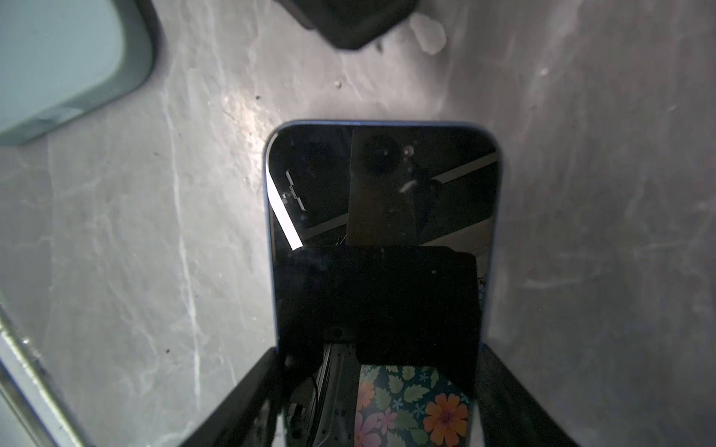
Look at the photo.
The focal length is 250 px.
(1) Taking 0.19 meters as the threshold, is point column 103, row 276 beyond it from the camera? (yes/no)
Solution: no
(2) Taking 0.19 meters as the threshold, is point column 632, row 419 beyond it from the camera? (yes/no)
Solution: no
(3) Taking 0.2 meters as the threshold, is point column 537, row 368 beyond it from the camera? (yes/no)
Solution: no
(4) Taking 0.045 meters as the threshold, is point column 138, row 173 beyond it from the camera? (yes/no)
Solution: yes
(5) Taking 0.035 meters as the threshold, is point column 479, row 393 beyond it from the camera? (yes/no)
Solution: yes
